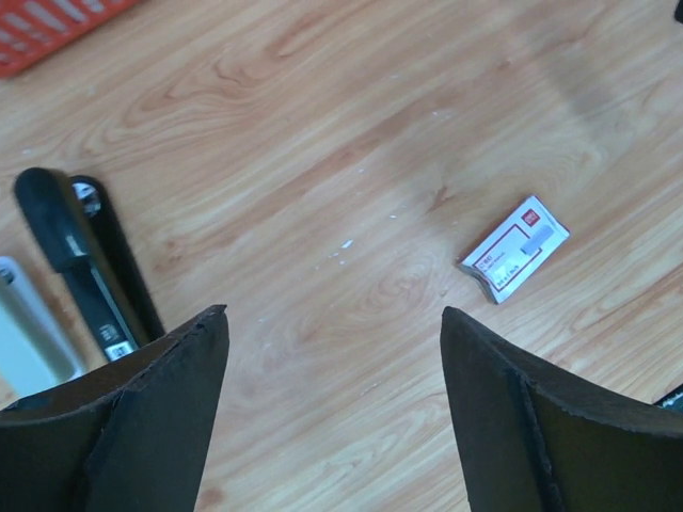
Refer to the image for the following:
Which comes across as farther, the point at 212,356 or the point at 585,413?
the point at 212,356

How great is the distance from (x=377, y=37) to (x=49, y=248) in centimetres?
26.4

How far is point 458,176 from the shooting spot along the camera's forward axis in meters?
0.334

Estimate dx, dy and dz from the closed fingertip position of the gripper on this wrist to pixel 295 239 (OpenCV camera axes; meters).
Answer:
(-0.031, -0.031, 0.180)

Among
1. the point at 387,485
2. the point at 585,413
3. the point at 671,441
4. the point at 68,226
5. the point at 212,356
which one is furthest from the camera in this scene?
the point at 387,485

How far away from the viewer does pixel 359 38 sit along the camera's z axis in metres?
0.342

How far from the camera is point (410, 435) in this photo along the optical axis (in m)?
0.318

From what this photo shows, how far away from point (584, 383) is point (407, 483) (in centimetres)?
26.2

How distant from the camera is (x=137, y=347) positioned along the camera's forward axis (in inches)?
11.26

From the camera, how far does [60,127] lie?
33.4 centimetres

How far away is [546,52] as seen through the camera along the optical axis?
343 millimetres

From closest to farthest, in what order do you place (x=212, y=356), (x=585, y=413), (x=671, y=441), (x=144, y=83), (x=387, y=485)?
(x=671, y=441), (x=585, y=413), (x=212, y=356), (x=387, y=485), (x=144, y=83)

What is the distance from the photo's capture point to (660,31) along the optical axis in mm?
345

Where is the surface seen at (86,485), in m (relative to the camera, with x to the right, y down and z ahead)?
(-0.036, 0.032, 0.063)

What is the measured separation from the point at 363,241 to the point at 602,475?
27.3 centimetres

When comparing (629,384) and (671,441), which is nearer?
(671,441)

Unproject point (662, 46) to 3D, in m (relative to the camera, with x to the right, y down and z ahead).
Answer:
(0.240, -0.157, 0.344)

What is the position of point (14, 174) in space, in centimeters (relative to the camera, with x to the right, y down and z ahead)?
(-23.8, -5.9, 33.1)

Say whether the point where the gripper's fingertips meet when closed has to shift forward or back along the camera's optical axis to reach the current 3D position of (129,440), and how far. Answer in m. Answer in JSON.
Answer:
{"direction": "back", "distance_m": 0.073}

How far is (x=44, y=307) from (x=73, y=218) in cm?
8.6

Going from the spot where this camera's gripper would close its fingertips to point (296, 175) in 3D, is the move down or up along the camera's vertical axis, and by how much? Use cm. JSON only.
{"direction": "up", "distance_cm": 7.7}

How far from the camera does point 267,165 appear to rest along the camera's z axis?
1.093 ft

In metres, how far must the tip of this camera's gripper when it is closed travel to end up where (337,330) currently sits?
0.178

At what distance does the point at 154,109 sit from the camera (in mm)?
336

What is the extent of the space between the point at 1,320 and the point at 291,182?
0.203m

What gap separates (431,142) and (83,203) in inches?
9.78

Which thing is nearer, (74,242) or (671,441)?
(671,441)
